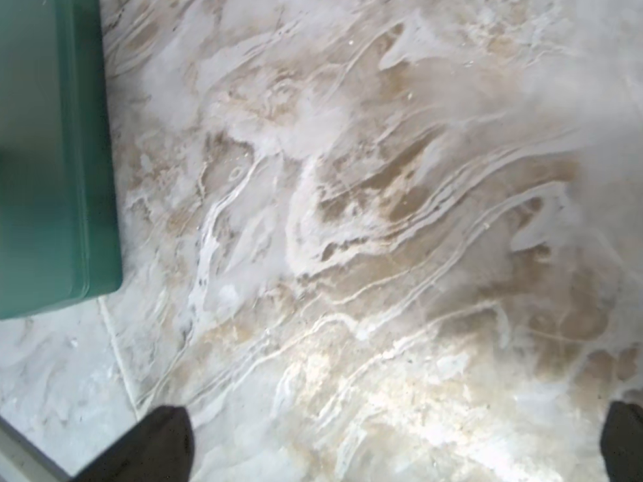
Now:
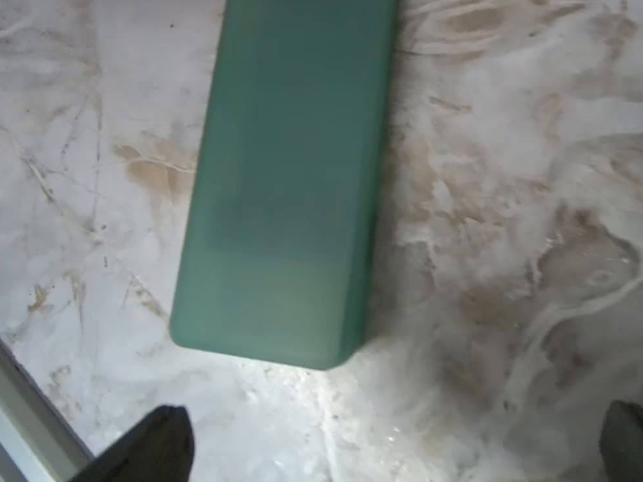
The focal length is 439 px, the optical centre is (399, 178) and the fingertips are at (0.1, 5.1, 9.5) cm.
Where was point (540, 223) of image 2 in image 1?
[198, 153]
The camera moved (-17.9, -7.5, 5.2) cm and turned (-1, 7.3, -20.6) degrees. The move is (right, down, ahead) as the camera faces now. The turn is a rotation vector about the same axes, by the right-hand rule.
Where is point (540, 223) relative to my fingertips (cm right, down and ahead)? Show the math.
In image 1: (198, 153)
Lens distortion: small
Without the rotation = (198, 153) rotated by (1, -7.3, 20.6) degrees = (152, 59)
Disparity in x = 152 − 540 = -388 px
Pixels from centre = 152 − 399 = -247 px
Depth = (focal length × move right − pixels from centre × move ahead) / disparity = (439 × (-17.9) − (-247) × 5.2) / (-388) = (-7858.1 − (-1284.4)) / (-388) = -6573.7 / (-388) = 16.9 cm
Right of the camera ≈ 5.4 cm
Down from the camera ≈ 1.6 cm
From the fingertips = (right, down, depth) − fingertips = (5.4, 1.6, 16.9) − (0.1, 5.1, 9.5) = (5.3, -3.5, 7.4) cm
If I closed now, would that point be between the fingertips? no
